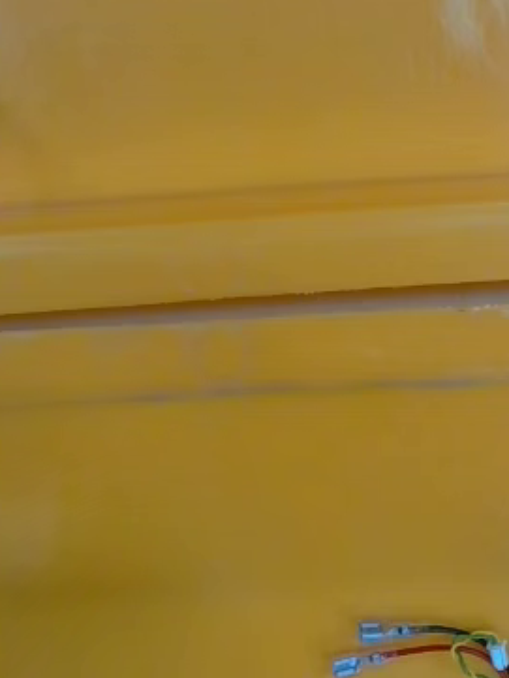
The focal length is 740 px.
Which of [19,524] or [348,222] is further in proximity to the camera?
[19,524]

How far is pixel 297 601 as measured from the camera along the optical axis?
229 mm

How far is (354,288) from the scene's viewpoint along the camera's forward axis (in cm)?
14.5

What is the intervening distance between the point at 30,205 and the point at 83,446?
2.71 inches

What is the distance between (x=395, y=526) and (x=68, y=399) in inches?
4.57

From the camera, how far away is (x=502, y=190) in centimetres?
19.3

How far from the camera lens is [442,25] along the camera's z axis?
195 mm

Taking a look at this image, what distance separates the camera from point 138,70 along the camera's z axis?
20.2 cm

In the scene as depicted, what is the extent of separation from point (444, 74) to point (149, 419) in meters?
0.124

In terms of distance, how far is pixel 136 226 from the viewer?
0.149 meters

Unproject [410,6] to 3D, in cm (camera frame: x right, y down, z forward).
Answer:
(4.0, -8.3, 19.5)

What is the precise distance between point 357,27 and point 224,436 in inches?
4.54

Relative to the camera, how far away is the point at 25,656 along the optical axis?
238mm

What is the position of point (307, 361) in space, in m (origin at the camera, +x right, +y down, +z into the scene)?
(0.011, 0.005, 0.149)

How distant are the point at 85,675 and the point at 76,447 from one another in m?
0.080

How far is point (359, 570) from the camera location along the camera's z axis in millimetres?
226

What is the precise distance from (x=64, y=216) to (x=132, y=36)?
0.048 meters

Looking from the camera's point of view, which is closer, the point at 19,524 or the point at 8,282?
the point at 8,282

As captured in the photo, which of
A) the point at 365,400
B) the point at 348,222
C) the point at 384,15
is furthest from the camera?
the point at 365,400

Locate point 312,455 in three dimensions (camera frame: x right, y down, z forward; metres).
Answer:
(0.018, 0.035, 0.220)

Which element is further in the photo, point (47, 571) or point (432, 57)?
point (47, 571)

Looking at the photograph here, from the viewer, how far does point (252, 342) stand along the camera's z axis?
0.148 meters

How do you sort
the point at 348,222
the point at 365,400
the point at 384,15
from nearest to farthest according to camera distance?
the point at 348,222 → the point at 384,15 → the point at 365,400
